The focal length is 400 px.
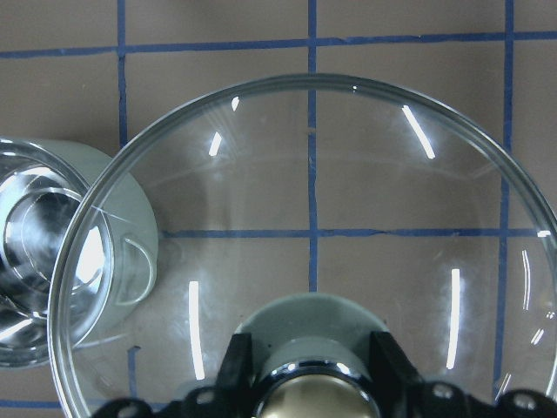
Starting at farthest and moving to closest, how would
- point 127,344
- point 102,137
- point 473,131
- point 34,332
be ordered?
point 102,137, point 34,332, point 127,344, point 473,131

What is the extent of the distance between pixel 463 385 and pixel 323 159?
0.338 meters

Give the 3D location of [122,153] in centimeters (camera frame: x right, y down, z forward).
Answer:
(-7.1, -2.5, 18.2)

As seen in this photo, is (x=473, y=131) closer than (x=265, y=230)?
Yes

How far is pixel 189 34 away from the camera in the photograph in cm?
50.8

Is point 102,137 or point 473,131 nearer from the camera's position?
point 473,131

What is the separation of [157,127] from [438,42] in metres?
0.427

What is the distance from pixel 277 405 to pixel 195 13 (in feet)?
1.647

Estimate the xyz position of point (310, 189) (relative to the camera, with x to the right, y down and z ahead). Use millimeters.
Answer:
(37, -25, 507)

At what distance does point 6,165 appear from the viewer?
1.508 ft

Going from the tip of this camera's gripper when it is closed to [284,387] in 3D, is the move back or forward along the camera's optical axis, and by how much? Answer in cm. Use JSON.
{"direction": "back", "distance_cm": 3.9}

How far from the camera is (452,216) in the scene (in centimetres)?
50.0

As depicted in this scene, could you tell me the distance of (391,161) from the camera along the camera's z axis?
490mm

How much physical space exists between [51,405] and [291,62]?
22.20 inches

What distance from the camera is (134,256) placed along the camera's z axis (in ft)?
1.349

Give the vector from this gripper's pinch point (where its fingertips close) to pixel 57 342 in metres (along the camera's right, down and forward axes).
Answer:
(-0.118, 0.006, 0.033)

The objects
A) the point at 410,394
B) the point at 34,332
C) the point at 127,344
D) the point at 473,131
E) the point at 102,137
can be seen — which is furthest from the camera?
the point at 102,137

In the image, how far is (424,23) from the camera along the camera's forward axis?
488mm

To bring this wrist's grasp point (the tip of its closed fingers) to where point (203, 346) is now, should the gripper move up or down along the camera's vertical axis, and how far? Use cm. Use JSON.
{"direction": "down", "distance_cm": 9.8}

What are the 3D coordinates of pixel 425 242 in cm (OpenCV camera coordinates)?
(18.1, 4.2, 50.6)

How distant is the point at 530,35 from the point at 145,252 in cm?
51.2

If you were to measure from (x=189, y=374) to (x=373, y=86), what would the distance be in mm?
374

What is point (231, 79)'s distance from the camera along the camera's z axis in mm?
509

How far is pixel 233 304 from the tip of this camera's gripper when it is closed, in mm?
360

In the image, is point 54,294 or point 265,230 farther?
point 265,230

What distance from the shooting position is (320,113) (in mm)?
474

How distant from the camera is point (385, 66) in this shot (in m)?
0.495
